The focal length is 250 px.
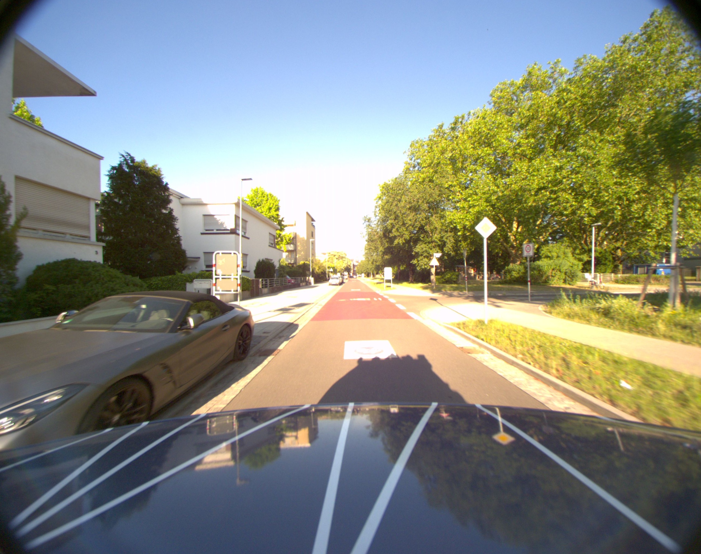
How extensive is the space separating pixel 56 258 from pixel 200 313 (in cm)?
834

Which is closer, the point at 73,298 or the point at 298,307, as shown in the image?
the point at 73,298

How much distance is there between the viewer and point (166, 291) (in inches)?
524

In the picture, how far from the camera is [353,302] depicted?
14572 mm

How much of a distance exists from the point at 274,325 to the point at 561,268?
2645cm

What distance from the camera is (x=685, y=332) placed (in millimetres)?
5109

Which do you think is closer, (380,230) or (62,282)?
(62,282)

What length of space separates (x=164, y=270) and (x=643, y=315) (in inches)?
778

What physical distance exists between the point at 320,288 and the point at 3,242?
24.2 m

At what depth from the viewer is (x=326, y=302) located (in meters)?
15.6

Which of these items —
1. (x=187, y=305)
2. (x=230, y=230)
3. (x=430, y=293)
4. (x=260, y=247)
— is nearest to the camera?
(x=187, y=305)

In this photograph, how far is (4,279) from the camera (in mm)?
5775

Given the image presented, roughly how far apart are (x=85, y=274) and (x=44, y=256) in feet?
5.71

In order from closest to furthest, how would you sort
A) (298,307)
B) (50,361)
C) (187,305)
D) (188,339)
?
(50,361), (188,339), (187,305), (298,307)

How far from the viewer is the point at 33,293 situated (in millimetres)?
6907

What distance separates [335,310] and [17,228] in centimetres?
1058

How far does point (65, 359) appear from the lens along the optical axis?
236 cm

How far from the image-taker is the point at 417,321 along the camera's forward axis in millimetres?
8134

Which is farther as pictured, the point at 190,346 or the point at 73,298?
the point at 73,298

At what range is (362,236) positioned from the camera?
92.3 ft

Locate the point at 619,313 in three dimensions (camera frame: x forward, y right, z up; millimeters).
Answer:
(6763, 7354, -936)

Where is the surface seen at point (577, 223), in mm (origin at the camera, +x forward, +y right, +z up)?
(31925, 29315, 7261)

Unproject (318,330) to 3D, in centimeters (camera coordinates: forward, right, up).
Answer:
(774, -105, -160)
